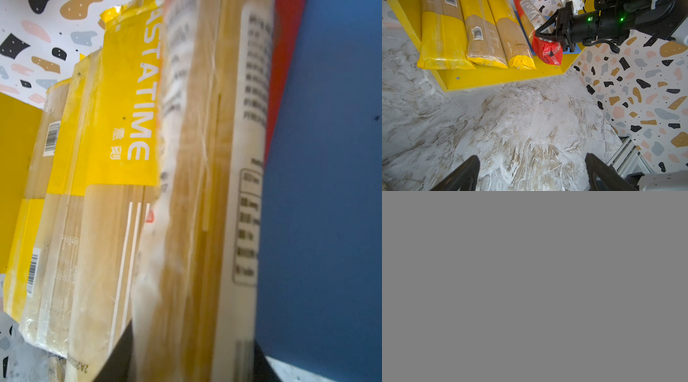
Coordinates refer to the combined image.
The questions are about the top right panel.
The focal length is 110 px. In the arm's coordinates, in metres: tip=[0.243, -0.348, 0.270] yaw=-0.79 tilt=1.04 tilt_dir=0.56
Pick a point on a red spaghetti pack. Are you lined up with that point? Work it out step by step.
Red spaghetti pack: pixel (547, 53)
Where the gripper would land if lowered vertically: (500, 167)
Error right in the picture ≈ 0.073 m
Error up in the picture ≈ 0.254 m
Picture right, in the arm's axes = (cos(yaw), sin(yaw)) = (cos(-0.79), sin(-0.79)) = (0.704, -0.710)
Picture up, in the arm's axes = (-sin(yaw), cos(yaw)) = (0.710, 0.704)
Move = error right · picture right + error up · picture up = 0.073 · (0.704, -0.710) + 0.254 · (0.710, 0.704) = (0.232, 0.127) m
Goal = tip + move = (0.243, -0.348) + (0.232, 0.127) = (0.475, -0.221) m
Length of the move = √(0.232² + 0.127²) = 0.264 m
Lined up (within 0.02 m)? 0.264 ≥ 0.02, so no
